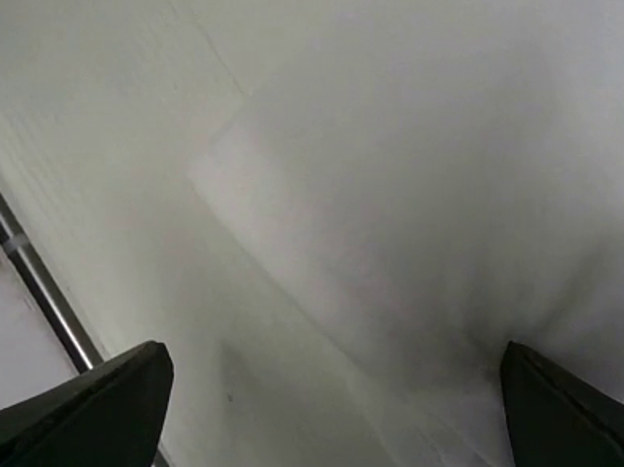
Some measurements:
1. How far back from the lens is the spot at (x=509, y=314)? (in centimeters) No need to be exact.
The depth is 14 cm.
2. Distance from the spot at (x=80, y=402) to the spot at (x=107, y=297)? (in centimeters) No need to be exact.
Around 10 cm.
3. From the camera's point of view, how much farther is the spot at (x=125, y=247) than the spot at (x=602, y=372)? (in centimeters) No need to be exact.
Approximately 6 cm.
4. camera to the spot at (x=80, y=402) distance pls
(in centimeters) No need to be exact.
I'd say 10 cm.
5. the depth at the spot at (x=107, y=297)? (in centimeters) No need to be exact.
It's roughly 20 cm from the lens.
6. What is the depth value of the spot at (x=423, y=58)? (in centimeters) No need to be exact.
Maybe 15 cm.
7. what is distance of the spot at (x=506, y=435) to the camera
(in centimeters) No need to be exact.
The spot at (x=506, y=435) sits about 15 cm away.
8. Could you tell me how far apart the spot at (x=602, y=372) and the spot at (x=125, y=247) really are? (in centimeters) No need to be exact.
Close to 14 cm.
